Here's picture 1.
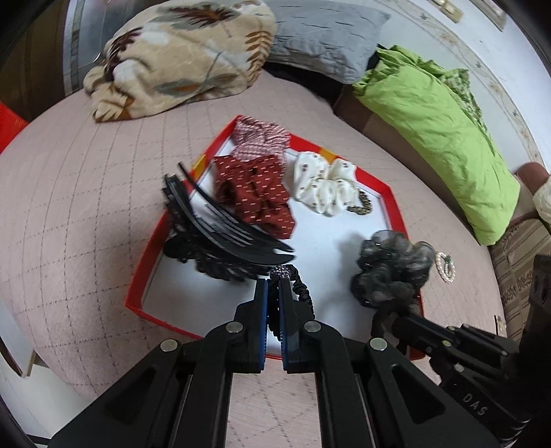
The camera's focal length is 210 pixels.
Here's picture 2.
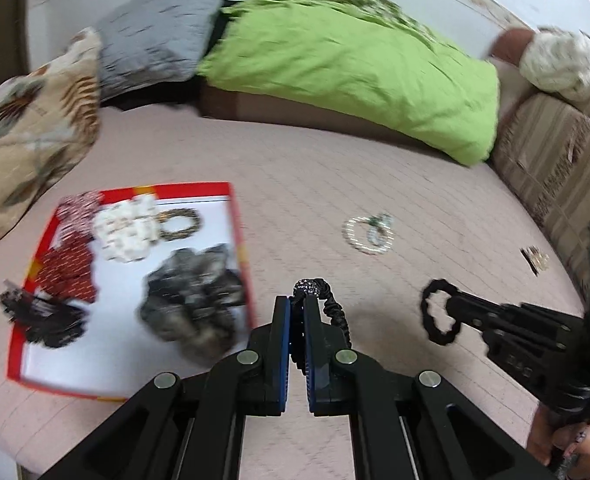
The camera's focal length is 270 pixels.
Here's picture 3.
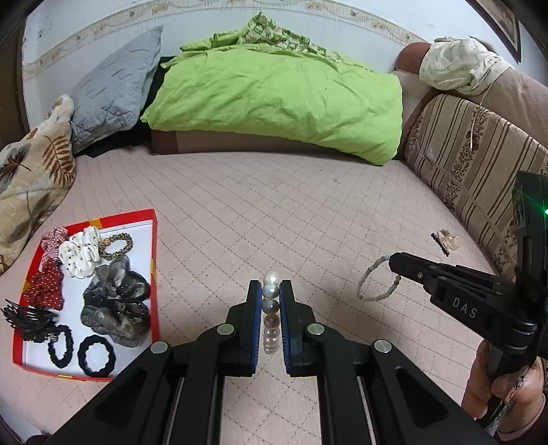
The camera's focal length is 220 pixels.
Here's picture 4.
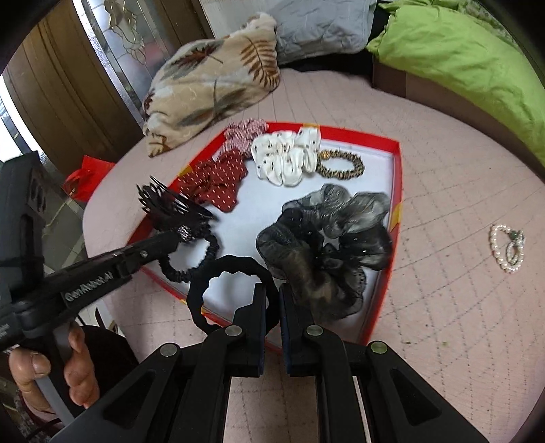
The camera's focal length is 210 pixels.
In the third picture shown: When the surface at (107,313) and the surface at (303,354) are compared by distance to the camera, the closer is the surface at (303,354).
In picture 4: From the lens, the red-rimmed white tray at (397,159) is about 21 centimeters away.
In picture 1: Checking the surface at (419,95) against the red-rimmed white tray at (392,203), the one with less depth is the red-rimmed white tray at (392,203).
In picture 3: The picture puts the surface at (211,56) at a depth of 43 centimeters.
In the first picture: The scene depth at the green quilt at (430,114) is 37 centimeters.
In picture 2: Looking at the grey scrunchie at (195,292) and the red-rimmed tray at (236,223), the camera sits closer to the grey scrunchie.
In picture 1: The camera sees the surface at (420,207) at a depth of 40 centimeters.
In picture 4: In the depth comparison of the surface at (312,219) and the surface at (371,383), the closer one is the surface at (371,383).
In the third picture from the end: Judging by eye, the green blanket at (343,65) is 45 centimeters from the camera.
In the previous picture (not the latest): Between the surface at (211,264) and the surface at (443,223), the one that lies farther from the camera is the surface at (443,223).
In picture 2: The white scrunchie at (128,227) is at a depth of 25 centimeters.
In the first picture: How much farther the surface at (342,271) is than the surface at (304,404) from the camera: 8 centimeters.
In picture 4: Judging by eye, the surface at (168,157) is 37 centimeters from the camera.
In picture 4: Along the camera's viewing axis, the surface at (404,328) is 13 centimeters out.
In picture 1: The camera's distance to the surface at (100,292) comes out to 12 centimeters.
